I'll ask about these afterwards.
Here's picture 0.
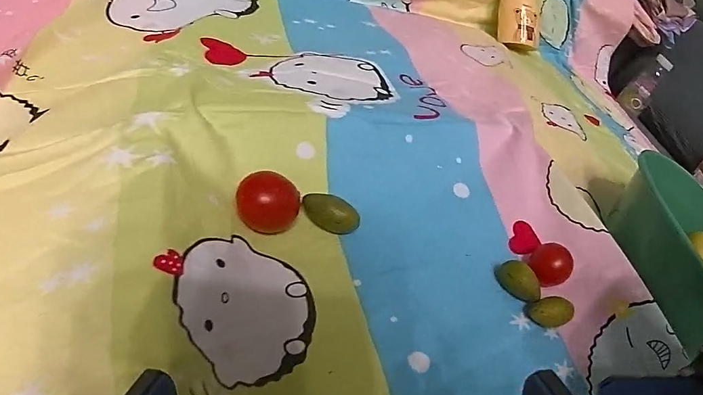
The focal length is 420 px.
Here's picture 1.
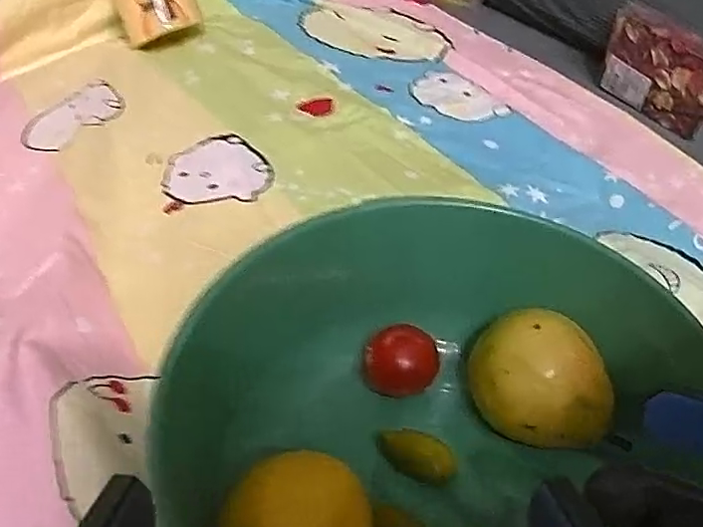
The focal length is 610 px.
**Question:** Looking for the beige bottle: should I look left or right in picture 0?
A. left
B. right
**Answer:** B

